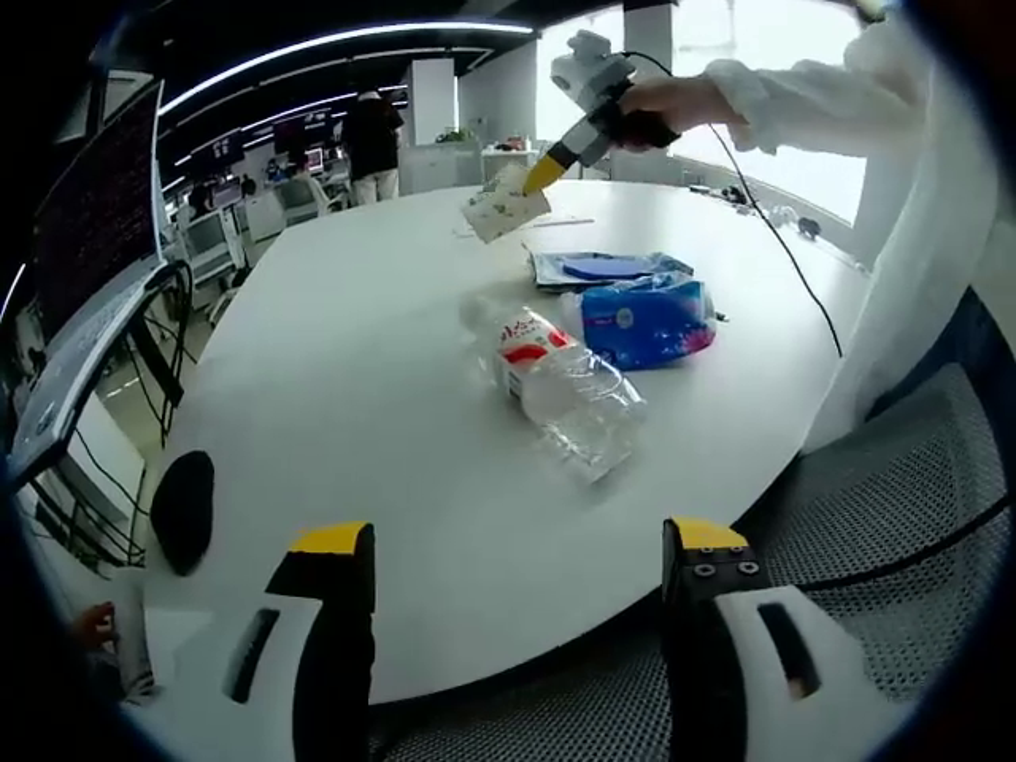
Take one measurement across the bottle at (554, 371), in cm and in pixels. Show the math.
Physical span ≈ 5.5 cm
Opposite edges: (519, 402), (584, 346)
Span in the image = √((584 - 519)² + (402 - 346)²) = 86 px
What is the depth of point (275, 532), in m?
0.159
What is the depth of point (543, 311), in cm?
35.3
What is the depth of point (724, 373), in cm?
27.6
